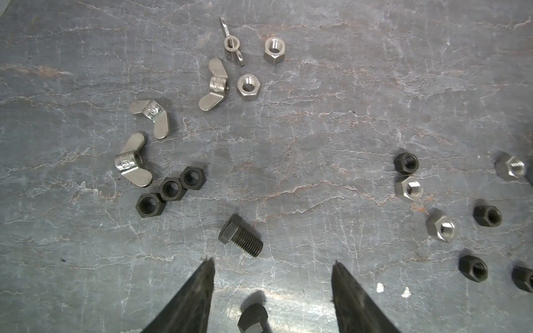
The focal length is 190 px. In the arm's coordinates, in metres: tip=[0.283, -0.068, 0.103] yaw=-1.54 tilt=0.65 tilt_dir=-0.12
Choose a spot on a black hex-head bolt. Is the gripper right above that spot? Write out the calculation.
Black hex-head bolt: at (234, 232)
Where the gripper would land: (260, 237)
Gap right in the picture ≈ -0.024 m
Gap up in the picture ≈ 0.007 m
Picture right, in the arm's axes = (cos(yaw), sin(yaw)) = (cos(-1.54), sin(-1.54)) = (0.031, -1.000)
Picture up, in the arm's axes = (-sin(yaw), cos(yaw)) = (1.000, 0.031)
Move = gap right × picture right + gap up × picture up = -0.024 × (0.031, -1.000) + 0.007 × (1.000, 0.031) = (0.006, 0.024) m
New position = tip + move = (0.283, -0.068) + (0.006, 0.024) = (0.289, -0.044) m
Length of the move = √(0.006² + 0.024²) = 0.025 m
Lined up (within 0.02 m)? 0.025 ≥ 0.02, so no
